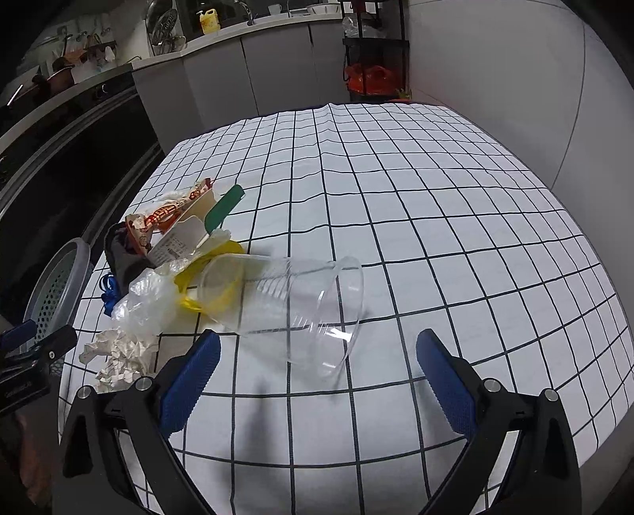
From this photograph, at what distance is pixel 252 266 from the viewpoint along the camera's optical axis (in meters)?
0.205

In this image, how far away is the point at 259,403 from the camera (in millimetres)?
137

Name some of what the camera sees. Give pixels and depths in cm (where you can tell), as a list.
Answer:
- tablecloth (456, 222): 21.1 cm
- clear plastic cup (289, 301)

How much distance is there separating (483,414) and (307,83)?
1.458 m

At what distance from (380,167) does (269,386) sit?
10.61 inches

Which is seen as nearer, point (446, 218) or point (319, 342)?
point (319, 342)

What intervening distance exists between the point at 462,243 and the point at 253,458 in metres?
0.237

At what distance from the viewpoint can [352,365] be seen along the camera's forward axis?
0.482ft

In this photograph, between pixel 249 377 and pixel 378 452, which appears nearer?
pixel 378 452

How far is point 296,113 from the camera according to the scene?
455 millimetres

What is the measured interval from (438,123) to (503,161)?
15.9 cm

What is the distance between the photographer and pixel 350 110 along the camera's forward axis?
0.435 metres

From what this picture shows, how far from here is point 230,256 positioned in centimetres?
19.5

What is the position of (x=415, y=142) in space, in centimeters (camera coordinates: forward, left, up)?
(32.1, -15.1, 20.1)

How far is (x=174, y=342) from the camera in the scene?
0.170 meters

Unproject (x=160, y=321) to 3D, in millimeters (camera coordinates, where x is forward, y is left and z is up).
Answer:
(140, 109, -35)

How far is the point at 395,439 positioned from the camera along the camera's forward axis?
0.113 meters

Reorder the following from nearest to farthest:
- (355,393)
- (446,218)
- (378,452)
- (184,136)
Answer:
(378,452)
(355,393)
(446,218)
(184,136)
